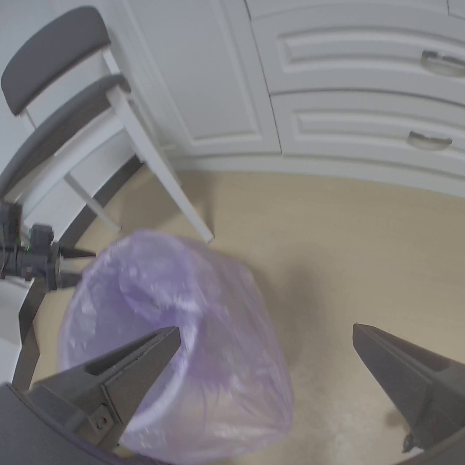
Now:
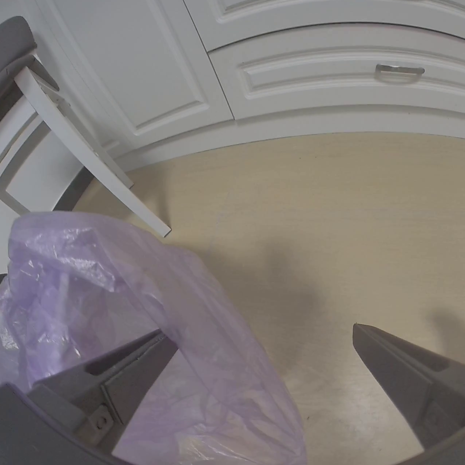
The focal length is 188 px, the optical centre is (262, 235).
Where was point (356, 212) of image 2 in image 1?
[366, 257]
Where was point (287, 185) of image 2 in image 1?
[316, 221]
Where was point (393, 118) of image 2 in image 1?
[419, 176]
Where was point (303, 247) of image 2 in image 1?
[318, 277]
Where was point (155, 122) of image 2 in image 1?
[212, 139]
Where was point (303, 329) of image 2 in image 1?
[304, 338]
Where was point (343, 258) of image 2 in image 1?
[346, 292]
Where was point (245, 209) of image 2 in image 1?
[278, 235]
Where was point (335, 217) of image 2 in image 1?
[348, 258]
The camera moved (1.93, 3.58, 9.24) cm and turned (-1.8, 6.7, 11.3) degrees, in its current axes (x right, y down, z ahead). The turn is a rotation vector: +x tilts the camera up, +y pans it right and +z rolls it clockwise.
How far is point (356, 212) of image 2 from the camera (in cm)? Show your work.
Same point in image 1: (366, 257)
Lens distortion: too large to triangulate
Depth ≈ 30.8 cm
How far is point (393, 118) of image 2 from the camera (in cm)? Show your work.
Same point in image 1: (419, 176)
Lens distortion: too large to triangulate
Depth ≈ 35.9 cm
